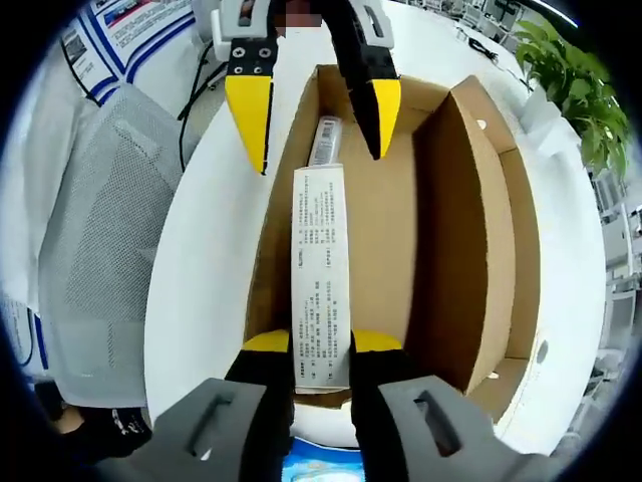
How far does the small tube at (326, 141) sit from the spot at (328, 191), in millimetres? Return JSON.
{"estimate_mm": 130}
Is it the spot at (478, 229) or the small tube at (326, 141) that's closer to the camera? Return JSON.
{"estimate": "spot at (478, 229)"}
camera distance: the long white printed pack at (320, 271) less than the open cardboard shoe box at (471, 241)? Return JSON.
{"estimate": true}
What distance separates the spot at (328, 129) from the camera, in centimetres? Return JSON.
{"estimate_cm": 21.4}
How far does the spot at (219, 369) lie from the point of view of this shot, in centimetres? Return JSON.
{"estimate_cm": 17.8}
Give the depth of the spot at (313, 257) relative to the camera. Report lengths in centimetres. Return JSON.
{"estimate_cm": 9.9}
